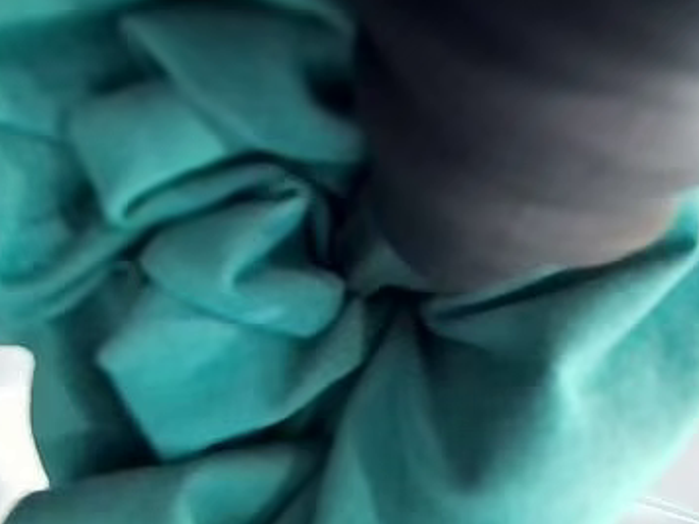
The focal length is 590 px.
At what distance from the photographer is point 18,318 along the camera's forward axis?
0.096 metres

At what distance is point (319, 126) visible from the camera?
0.079 m

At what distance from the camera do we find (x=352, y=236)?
0.274 feet

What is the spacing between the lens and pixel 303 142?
78 millimetres

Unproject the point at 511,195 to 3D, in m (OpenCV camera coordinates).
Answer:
(0.019, -0.008, 0.070)

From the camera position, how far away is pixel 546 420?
0.252 feet

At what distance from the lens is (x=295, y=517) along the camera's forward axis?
3.52 inches

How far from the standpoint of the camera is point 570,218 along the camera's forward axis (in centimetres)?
7.1

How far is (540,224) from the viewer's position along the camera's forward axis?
0.071 meters

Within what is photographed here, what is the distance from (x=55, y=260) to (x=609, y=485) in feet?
0.282

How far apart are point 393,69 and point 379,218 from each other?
0.020 meters

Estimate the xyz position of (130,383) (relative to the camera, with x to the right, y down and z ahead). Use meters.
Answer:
(-0.031, 0.017, 0.087)

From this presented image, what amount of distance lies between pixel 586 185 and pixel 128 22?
0.062m

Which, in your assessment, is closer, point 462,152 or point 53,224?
point 462,152

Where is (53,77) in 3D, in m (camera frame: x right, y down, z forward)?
(-0.040, -0.025, 0.084)

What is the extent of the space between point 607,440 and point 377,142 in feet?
0.173

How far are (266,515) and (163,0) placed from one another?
0.239ft

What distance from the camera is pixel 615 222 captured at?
0.071 metres

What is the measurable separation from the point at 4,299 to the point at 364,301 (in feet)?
0.177
